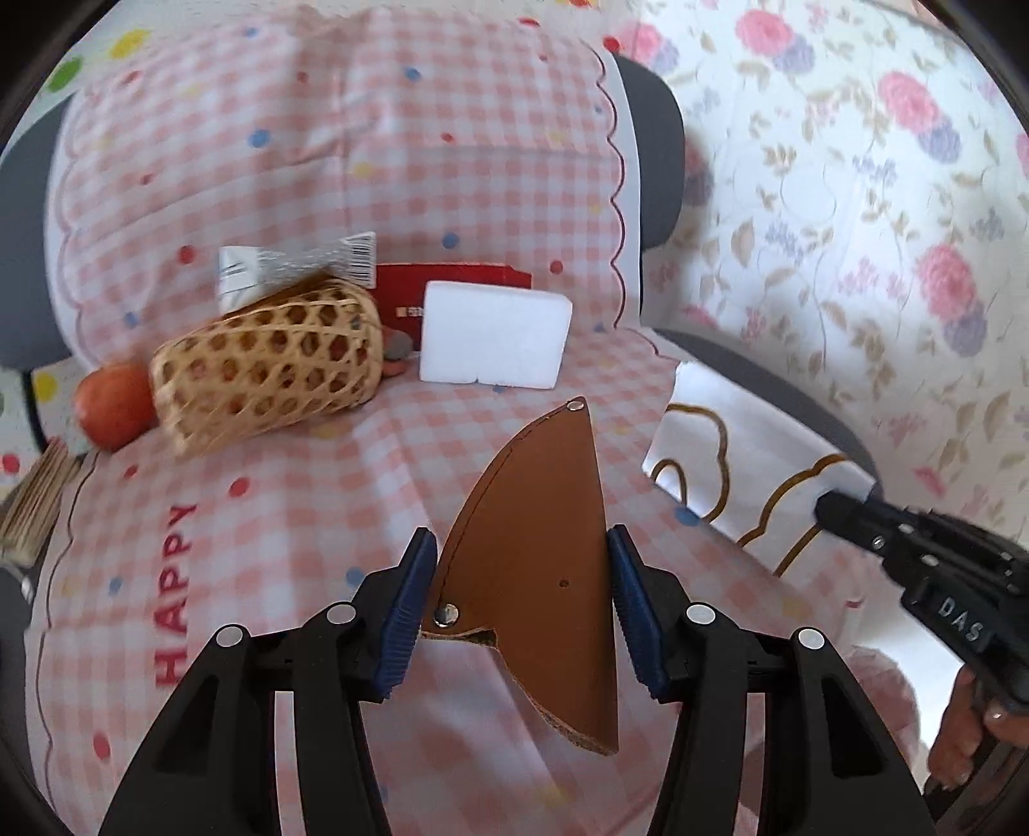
Suppose the brown leather pouch at (523, 579) and the white foam block at (480, 332) traded spots. Would the brown leather pouch at (523, 579) then be farther from the camera than the white foam block at (480, 332)?
(A) no
(B) yes
B
Using a depth slice that isolates whichever of the brown leather pouch at (523, 579) and the white foam block at (480, 332) is nearer, would the slice exclude the white foam block at (480, 332)?
(A) no
(B) yes
B
If the camera pans right, does the woven basket at (283, 361) leave the frame later or earlier than whatever is at the centre right now?
(A) later
(B) earlier
B
